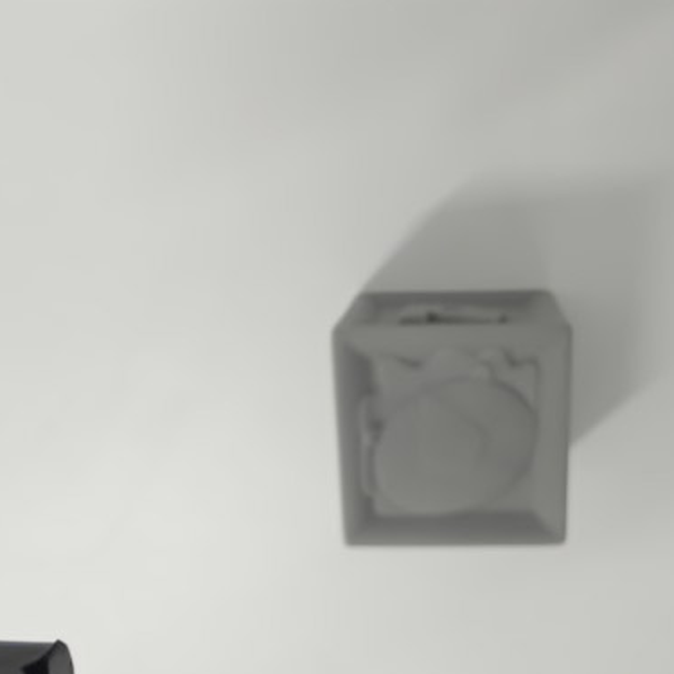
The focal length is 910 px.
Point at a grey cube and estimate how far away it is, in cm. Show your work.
Position in the image: (453, 426)
Edges: (338, 417), (568, 417)
Size in pixels = 568 - 338 = 230 px
Actual size ≈ 5.3 cm
Depth = focal length · actual size / size in pixels = 910 · 5.3 / 230 = 21.0 cm
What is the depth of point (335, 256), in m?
0.25
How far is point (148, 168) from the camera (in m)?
0.25
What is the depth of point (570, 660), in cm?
28.6
